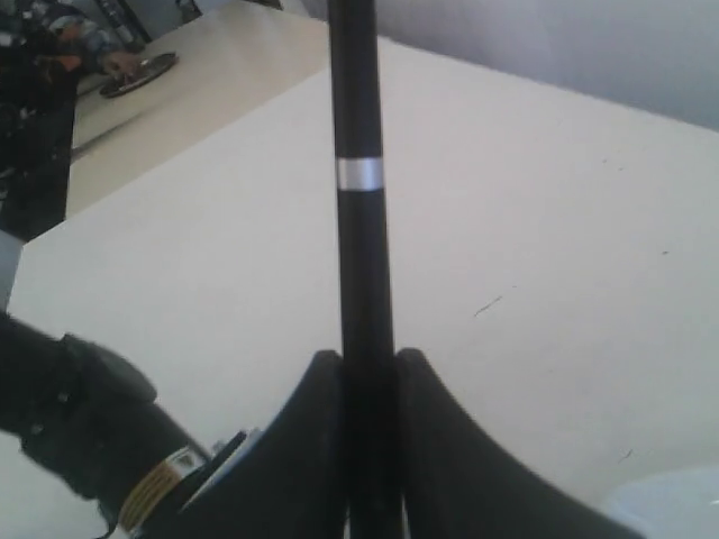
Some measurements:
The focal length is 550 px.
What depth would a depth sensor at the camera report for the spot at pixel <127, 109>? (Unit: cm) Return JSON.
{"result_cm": 157.6}
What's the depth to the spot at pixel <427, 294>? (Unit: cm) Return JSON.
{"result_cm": 47.1}
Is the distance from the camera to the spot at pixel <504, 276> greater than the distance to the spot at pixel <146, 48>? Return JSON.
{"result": false}
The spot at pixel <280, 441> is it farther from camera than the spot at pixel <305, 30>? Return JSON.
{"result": false}
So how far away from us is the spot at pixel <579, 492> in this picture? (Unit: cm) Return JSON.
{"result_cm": 30.5}
